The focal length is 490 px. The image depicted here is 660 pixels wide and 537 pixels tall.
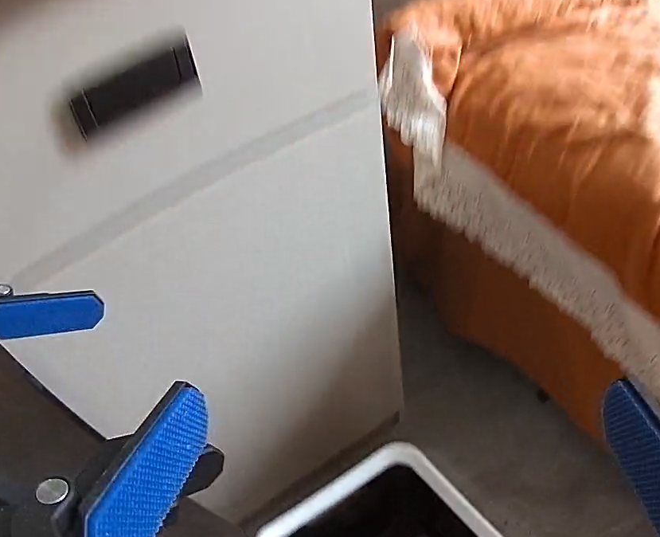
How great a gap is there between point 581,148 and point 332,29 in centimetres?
29.4

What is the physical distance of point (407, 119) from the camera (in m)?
0.54

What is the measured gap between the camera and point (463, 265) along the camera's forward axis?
0.65 m

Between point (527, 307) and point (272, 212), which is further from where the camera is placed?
point (527, 307)

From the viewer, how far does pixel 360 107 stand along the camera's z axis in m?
0.35

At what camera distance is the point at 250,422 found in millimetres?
515

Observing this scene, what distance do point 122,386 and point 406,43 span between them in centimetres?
44.0

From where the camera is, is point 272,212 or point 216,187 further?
point 272,212

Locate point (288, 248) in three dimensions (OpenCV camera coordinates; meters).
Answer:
(-0.033, -0.016, 0.393)

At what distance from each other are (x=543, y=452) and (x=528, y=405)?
0.09 metres

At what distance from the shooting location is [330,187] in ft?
1.25

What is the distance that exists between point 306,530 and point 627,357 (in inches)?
15.45

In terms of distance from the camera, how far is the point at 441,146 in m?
0.55

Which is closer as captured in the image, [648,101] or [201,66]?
[201,66]

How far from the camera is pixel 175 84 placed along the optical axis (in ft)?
0.84

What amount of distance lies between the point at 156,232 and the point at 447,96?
38.9 centimetres

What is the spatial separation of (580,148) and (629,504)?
1.935 feet

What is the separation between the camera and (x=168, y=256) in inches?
12.94

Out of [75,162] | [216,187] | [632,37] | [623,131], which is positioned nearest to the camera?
[75,162]

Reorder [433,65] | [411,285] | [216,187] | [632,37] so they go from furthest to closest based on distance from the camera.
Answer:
[411,285] → [632,37] → [433,65] → [216,187]

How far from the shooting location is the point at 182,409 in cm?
10.4

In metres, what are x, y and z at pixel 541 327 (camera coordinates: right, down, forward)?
(0.270, 0.078, 0.586)

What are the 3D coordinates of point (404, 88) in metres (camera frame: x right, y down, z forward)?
(0.081, -0.204, 0.526)
